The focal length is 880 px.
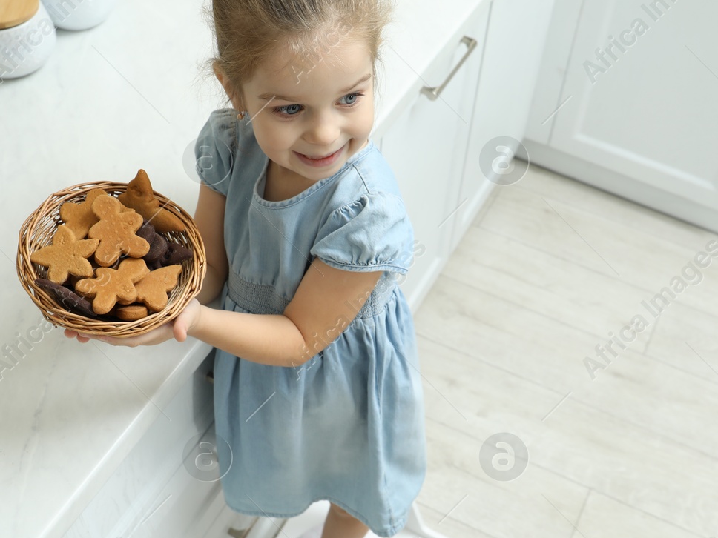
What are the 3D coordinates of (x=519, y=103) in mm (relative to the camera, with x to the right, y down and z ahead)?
(353, -364, 1953)

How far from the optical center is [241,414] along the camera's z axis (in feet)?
3.29

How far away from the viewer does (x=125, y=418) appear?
826 mm

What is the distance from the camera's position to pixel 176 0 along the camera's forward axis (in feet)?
4.28

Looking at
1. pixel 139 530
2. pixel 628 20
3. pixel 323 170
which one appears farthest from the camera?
pixel 628 20

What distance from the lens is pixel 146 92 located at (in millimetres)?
1156

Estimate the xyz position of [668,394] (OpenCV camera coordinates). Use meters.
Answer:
(0.63, 0.26, 1.77)

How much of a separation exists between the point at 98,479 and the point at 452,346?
3.71 feet

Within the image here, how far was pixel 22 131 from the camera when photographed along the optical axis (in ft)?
3.62

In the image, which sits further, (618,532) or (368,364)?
(618,532)

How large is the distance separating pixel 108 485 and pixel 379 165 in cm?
43

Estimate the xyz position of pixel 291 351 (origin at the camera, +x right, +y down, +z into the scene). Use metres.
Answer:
(-0.07, 0.08, 0.87)

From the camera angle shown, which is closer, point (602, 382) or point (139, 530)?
point (139, 530)

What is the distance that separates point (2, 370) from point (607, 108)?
1535mm

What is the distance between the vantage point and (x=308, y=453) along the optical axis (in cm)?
109

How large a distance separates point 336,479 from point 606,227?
46.9 inches

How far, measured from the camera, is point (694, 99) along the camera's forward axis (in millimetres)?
1872

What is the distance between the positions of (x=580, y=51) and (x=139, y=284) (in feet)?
4.77

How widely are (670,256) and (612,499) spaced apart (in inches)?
26.1

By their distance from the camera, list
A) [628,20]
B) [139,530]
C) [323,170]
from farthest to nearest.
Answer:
[628,20] > [139,530] > [323,170]

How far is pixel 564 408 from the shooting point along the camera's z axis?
5.71ft

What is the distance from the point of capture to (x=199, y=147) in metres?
0.92
